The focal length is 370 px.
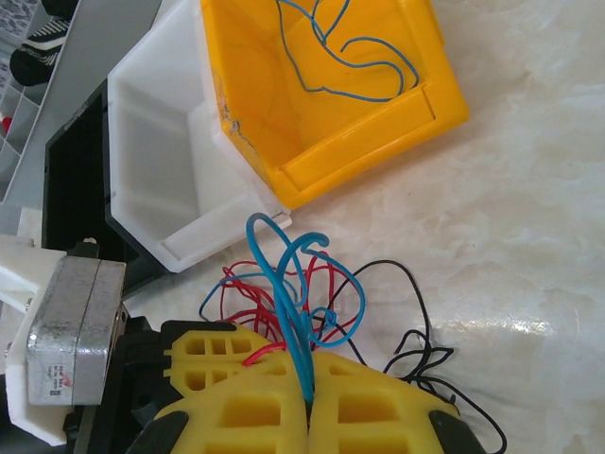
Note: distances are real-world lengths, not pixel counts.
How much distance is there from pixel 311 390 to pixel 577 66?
216 mm

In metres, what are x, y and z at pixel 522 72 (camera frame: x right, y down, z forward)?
(0.122, -0.088, 0.204)

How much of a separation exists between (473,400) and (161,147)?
1.003 ft

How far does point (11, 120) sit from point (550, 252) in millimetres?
601

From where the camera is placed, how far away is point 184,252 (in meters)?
0.28

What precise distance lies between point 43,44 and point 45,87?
1.85 inches

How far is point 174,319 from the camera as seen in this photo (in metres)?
0.34

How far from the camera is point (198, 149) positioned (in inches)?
14.08

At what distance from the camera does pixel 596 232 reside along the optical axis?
0.565ft

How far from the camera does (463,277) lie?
0.20 m

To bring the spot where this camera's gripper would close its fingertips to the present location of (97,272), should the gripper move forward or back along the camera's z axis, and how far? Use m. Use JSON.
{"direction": "forward", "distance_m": 0.045}

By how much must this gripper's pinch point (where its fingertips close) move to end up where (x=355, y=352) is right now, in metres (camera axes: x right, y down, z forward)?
(0.032, 0.039, 0.135)

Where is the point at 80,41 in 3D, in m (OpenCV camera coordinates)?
(-0.251, -0.215, 0.416)

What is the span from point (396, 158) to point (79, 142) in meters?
0.33

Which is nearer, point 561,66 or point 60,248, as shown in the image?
point 561,66

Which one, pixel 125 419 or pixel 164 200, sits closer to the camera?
pixel 125 419

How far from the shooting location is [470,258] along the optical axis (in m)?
0.20

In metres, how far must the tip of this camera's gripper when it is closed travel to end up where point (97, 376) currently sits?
0.08

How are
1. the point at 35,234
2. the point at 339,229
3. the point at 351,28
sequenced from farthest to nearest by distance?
the point at 35,234, the point at 351,28, the point at 339,229

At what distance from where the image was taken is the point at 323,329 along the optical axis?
24.3 cm

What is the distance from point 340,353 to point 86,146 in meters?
0.34

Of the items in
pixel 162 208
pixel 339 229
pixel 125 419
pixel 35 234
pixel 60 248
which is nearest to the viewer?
pixel 125 419

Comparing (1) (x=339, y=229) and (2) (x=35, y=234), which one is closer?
(1) (x=339, y=229)

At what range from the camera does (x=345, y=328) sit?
23.7cm

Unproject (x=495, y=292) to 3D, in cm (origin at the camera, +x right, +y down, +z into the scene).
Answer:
(10.0, 3.2, 19.2)

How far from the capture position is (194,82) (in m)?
0.36

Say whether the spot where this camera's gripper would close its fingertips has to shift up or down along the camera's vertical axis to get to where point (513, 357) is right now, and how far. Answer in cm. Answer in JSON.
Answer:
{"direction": "down", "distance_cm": 2.7}
